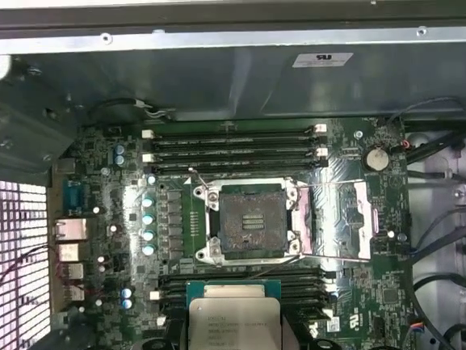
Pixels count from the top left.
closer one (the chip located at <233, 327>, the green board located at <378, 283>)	the chip
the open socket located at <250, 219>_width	9 centimeters
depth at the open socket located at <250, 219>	28 centimeters
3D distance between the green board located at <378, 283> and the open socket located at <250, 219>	13 centimeters
